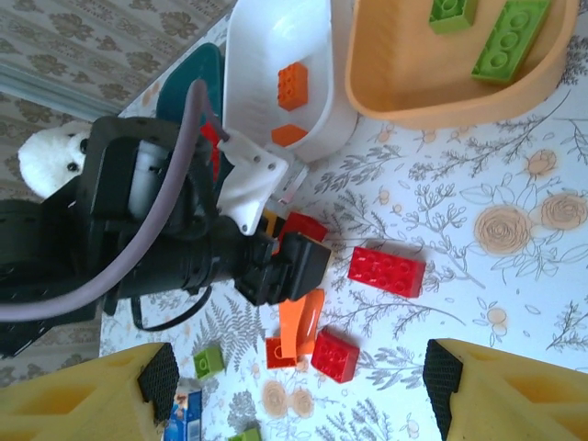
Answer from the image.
Hey, if I want the gripper to keep clear of the lime green lego near column 509, row 43, should it head down or up in the picture? Answer: Down
Does the red lego near column 395, row 275 appear to the left or to the right of the lime green lego near column 509, row 43 in the frame? Answer: Left
The green brick near column 209, row 363 doesn't move, so does the lime green lego near column 509, row 43 have to travel farther from the camera or closer to the camera to get to it? Answer: Farther
To head to the small red block near column 277, row 362, should the red lego near column 395, row 275 move down or up in the image? Answer: Down
In this view, are the fingertips located to the left of the green brick near column 209, row 363? Answer: No
